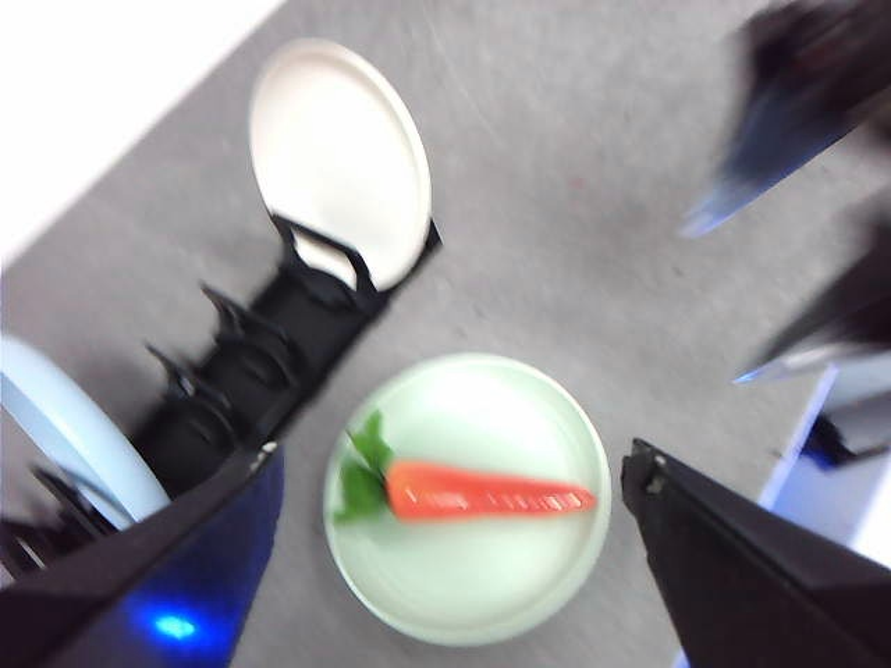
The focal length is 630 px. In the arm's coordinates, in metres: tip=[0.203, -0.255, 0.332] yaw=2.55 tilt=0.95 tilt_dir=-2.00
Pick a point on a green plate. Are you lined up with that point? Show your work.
Green plate: pixel (475, 581)
Spot straight below the gripper: (577, 650)
Error right in the picture ≈ -0.063 m
Error up in the picture ≈ 0.043 m
Picture right, in the arm's axes = (cos(yaw), sin(yaw)) = (cos(2.55), sin(2.55)) = (-0.830, 0.558)
Picture up, in the arm's axes = (-sin(yaw), cos(yaw)) = (-0.558, -0.830)
Move = error right · picture right + error up · picture up = -0.063 · (-0.830, 0.558) + 0.043 · (-0.558, -0.830) = (0.028, -0.071) m
Target = tip + move = (0.203, -0.255) + (0.028, -0.071) = (0.231, -0.326) m
Distance to move = √(0.028² + (-0.071)²) = 0.076 m
Lined up (within 0.02 m)? 0.076 ≥ 0.02, so no
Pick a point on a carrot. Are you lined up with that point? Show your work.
Carrot: pixel (422, 490)
Spot straight below the gripper: (577, 650)
Error right in the picture ≈ -0.091 m
Error up in the picture ≈ 0.096 m
Picture right, in the arm's axes = (cos(yaw), sin(yaw)) = (cos(2.55), sin(2.55)) = (-0.830, 0.558)
Picture up, in the arm's axes = (-sin(yaw), cos(yaw)) = (-0.558, -0.830)
Move = error right · picture right + error up · picture up = -0.091 · (-0.830, 0.558) + 0.096 · (-0.558, -0.830) = (0.022, -0.130) m
Target = tip + move = (0.203, -0.255) + (0.022, -0.130) = (0.225, -0.385) m
Distance to move = √(0.022² + (-0.130)²) = 0.132 m
Lined up (within 0.02 m)? 0.132 ≥ 0.02, so no
